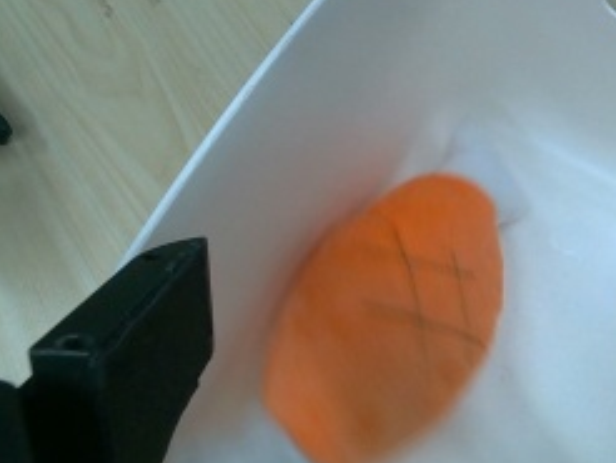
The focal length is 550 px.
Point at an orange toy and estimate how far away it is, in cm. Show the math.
Position in the image: (391, 306)
Endpoints: (283, 427), (494, 216)
Size in pixels = √((494 − 283)² + (427 − 216)²) = 298 px
Actual size ≈ 11.1 cm
Depth = focal length × actual size ÷ size in pixels = 550 × 11.1 ÷ 298 = 20.5 cm
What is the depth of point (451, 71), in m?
0.223
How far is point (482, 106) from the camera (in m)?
0.249
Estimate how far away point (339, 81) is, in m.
0.154
